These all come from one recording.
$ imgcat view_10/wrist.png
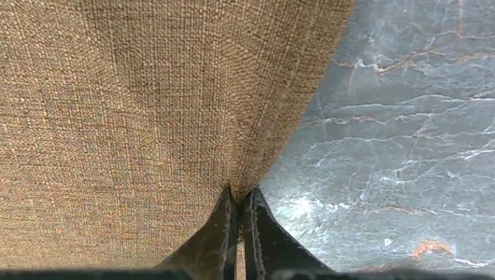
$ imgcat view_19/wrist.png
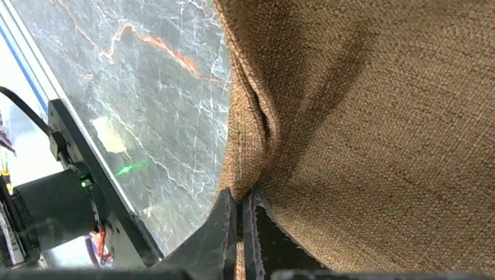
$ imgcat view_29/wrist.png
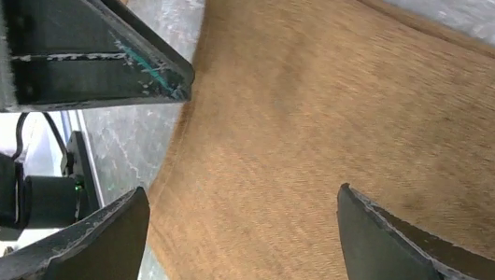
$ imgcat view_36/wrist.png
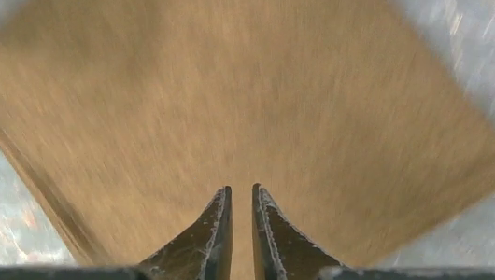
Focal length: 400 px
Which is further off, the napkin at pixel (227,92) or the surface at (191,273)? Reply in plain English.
The napkin at pixel (227,92), I'd say.

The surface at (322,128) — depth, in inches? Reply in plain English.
8.8 in from the camera.

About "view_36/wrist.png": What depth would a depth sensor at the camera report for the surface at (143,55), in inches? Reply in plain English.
It's about 9.6 in away.

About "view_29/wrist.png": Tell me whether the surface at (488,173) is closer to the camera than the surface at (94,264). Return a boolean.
False

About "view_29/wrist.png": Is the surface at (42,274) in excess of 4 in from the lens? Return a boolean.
False

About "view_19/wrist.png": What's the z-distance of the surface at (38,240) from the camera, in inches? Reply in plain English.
The camera is 12.9 in from the surface at (38,240).

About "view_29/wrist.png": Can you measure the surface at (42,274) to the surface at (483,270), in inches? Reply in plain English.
roughly 3.2 in

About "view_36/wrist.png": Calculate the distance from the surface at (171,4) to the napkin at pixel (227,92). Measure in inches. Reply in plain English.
Somewhere around 2.4 in.

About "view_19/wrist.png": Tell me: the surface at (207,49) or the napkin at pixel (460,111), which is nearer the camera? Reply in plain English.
The nearer one is the napkin at pixel (460,111).

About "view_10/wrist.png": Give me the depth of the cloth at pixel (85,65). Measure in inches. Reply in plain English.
The depth is 4.5 in.

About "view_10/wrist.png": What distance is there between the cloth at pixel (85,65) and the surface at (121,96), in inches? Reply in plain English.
Close to 0.5 in.

